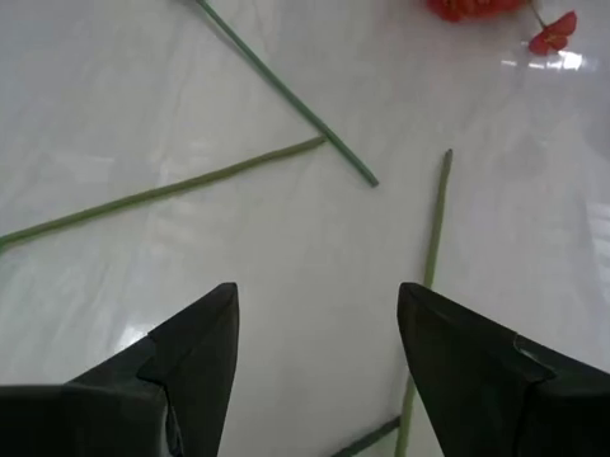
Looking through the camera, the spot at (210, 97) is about 255 mm away.
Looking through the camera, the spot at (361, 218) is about 238 mm away.
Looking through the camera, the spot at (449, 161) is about 262 mm away.
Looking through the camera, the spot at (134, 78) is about 252 mm away.
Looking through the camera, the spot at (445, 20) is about 315 mm away.
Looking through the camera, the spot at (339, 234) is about 232 mm away.
